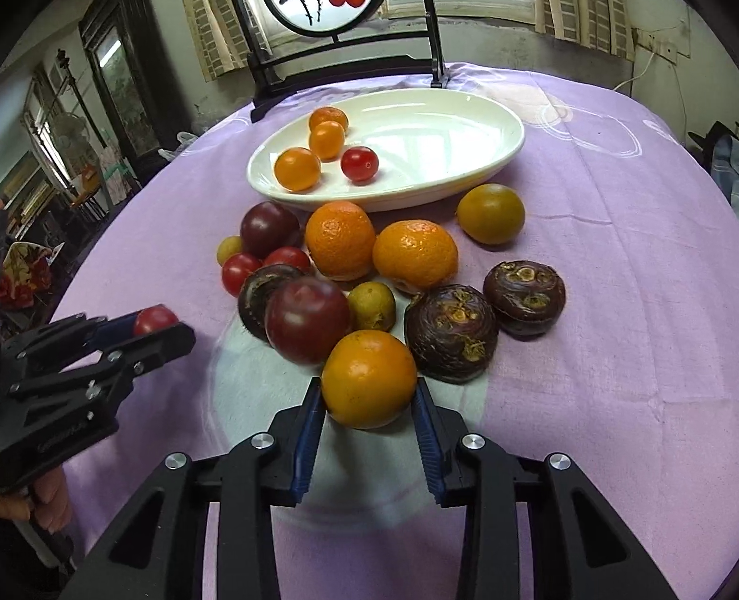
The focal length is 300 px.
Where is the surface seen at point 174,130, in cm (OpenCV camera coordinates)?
(-101.1, -89.5, 111.1)

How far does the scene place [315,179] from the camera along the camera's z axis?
22.3 cm

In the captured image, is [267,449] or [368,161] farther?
[368,161]

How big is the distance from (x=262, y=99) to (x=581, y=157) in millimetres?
554

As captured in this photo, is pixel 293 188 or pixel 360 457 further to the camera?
pixel 293 188

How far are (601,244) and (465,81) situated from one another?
40.1 centimetres

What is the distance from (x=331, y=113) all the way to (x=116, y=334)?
0.29 metres

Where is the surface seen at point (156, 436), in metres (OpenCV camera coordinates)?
(-0.132, 0.083, 0.134)

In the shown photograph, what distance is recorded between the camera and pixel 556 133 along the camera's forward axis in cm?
24.3

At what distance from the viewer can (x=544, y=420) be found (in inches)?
4.19

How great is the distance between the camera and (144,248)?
0.881ft

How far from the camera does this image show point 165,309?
137 millimetres

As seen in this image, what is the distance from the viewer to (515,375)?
0.402 feet

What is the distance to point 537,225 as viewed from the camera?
0.571ft

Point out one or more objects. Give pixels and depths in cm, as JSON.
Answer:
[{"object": "orange-yellow round fruit", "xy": [369, 378], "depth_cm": 9.6}, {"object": "olive-orange round fruit", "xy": [491, 214], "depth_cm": 15.2}, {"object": "dark red plum", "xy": [307, 320], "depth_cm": 11.3}, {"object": "small yellow-green fruit", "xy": [372, 306], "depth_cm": 13.6}, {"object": "white oval dish", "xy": [464, 128], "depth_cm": 25.3}]

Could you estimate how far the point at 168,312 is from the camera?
0.14 m

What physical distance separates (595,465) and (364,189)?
0.23m

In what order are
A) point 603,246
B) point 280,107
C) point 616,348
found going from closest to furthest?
point 616,348 < point 603,246 < point 280,107
